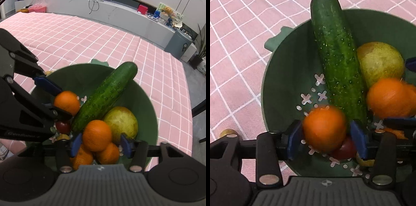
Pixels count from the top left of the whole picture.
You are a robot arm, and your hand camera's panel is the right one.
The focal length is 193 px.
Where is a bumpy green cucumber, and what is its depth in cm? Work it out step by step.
Location: (338, 61)
Edge pixels: (321, 63), (357, 55)
Span in the image = √((357 − 321)² + (63 − 55)²) = 37 px
Actual span ≈ 3.6 cm
Distance from the camera = focal length × actual span ÷ span in the image = 193 × 3.6 ÷ 37 = 18.8 cm
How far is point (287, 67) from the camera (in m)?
0.200
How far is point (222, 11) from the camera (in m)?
0.339
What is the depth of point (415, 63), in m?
0.173
